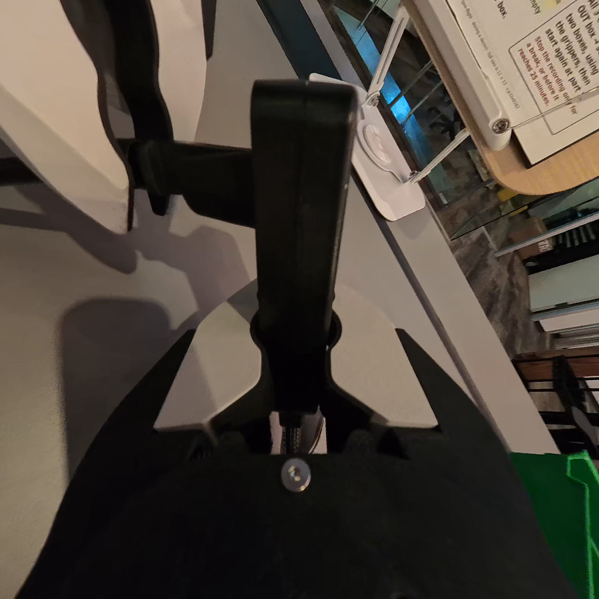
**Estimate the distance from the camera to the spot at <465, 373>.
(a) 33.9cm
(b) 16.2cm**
a

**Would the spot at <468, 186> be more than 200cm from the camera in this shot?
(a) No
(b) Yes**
b

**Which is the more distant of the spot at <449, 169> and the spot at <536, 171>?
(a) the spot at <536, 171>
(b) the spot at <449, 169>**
b

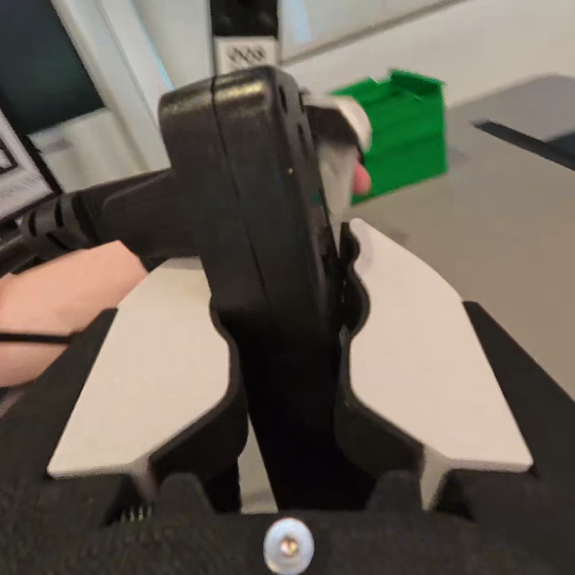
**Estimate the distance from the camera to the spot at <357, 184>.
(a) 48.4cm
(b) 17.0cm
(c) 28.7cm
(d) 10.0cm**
c

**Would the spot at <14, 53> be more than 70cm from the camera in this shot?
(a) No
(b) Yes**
b

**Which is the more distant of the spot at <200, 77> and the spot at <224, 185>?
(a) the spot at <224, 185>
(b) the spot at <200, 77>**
b

